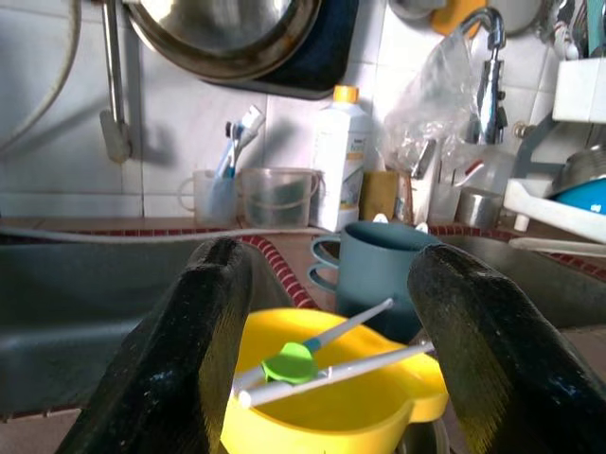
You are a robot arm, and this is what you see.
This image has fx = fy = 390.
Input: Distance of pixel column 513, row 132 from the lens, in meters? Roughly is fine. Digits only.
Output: 0.81
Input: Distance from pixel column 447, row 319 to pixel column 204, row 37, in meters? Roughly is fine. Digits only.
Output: 0.52
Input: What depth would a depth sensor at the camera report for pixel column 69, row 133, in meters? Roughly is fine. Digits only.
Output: 0.54
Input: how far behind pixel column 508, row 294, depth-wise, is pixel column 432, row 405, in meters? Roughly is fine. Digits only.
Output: 0.12
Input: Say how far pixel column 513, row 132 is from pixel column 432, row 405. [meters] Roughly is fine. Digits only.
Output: 0.79
